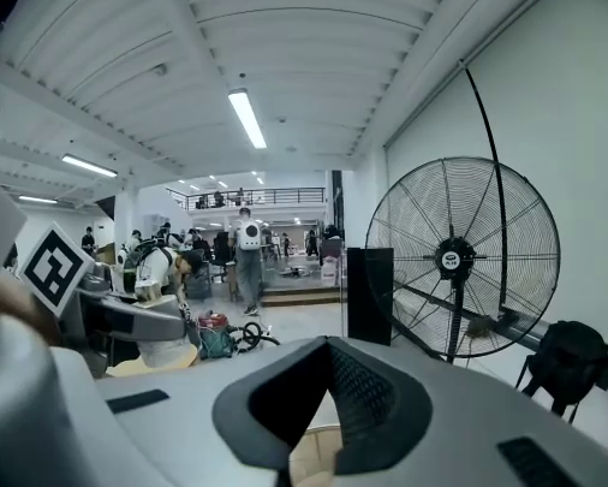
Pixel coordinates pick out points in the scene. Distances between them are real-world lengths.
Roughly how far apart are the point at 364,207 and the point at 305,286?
195.2 cm

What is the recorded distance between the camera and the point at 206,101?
1916 mm

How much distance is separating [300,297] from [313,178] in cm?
426.7

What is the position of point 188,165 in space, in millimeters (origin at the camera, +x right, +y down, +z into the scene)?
(-2685, -1769, 3731)

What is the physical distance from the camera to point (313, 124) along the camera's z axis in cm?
260.7

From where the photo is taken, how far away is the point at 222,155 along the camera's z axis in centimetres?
352.2

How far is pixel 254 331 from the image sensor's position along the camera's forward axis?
2.106 metres

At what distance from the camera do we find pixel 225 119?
2.365 m

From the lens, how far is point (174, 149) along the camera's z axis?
2983 millimetres

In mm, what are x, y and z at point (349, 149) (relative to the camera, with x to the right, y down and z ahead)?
(883, -1940, 3431)

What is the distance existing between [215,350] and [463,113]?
319.0cm

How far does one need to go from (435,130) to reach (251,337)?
2.977 m

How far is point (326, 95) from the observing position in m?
1.940

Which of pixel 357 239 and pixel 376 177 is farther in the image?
pixel 357 239

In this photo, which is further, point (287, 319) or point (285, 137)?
point (285, 137)

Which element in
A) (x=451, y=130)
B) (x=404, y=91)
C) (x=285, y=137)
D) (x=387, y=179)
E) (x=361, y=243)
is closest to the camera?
(x=451, y=130)

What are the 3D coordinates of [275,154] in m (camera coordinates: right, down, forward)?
(-0.626, -1.869, 3.659)

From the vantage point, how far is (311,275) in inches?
173.25

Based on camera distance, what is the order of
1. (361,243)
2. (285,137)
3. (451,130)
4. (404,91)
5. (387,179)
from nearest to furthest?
(451,130) < (404,91) < (387,179) < (285,137) < (361,243)

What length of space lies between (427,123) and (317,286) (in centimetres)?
324.1

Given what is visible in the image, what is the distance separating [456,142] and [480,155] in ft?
1.031

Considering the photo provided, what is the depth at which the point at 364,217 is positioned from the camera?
127.90 inches

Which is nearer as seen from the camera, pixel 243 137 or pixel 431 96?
pixel 431 96
